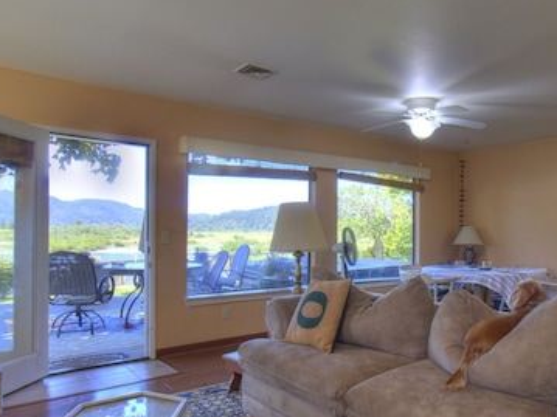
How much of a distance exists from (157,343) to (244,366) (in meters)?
1.93

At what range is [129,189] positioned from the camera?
5444 millimetres

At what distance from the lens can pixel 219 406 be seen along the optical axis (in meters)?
3.04

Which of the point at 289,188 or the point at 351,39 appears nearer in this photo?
the point at 351,39

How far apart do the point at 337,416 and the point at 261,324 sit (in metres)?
3.09

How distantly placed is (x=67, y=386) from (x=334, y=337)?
2.28m

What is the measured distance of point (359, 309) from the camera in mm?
2748

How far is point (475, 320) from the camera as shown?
81.7 inches

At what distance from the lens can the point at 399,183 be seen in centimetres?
616

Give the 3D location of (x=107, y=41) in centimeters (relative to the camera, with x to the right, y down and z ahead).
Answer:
(-108, -107, 331)

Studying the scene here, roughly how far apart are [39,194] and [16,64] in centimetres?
97

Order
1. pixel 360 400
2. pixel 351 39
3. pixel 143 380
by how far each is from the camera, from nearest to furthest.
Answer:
pixel 360 400 < pixel 351 39 < pixel 143 380

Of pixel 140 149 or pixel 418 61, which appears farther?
pixel 140 149

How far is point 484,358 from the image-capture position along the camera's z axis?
5.81 feet

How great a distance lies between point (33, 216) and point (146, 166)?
3.36ft

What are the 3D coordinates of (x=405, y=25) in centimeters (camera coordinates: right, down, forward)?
(77, -108, 274)

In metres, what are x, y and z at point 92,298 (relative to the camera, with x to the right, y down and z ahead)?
(-1.97, 0.99, 5.28)

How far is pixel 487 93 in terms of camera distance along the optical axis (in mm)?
3909

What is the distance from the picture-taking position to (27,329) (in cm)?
384

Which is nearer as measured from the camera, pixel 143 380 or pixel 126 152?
pixel 143 380

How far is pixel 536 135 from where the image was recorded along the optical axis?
18.1 feet

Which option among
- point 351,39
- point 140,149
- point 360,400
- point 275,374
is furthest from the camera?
point 140,149

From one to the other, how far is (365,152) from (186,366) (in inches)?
132
